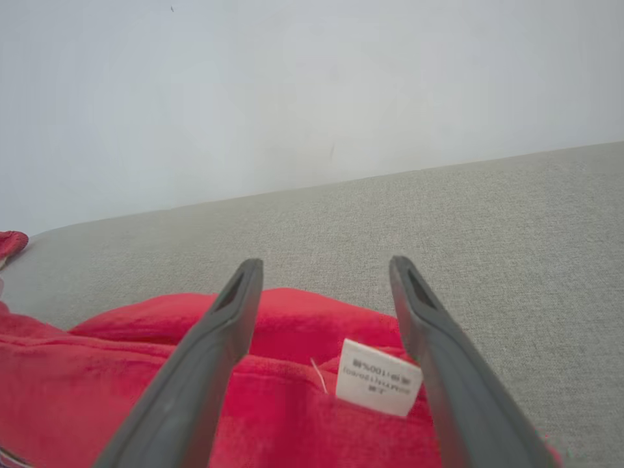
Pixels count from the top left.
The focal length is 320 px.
How far away does pixel (170, 374) sit from the point where this was shot?
A: 2.6 in
B: 1.4 in
-> A
Please determine how far apart pixel (170, 374) and pixel (216, 348) are.
-> 0.4 in
Say whether pixel (205, 171) is located less than 40 in from the camera that shot this.
A: No
B: Yes
-> B
Estimate the distance from the camera to pixel (91, 129).
A: 39.5 in
B: 25.8 in
-> B
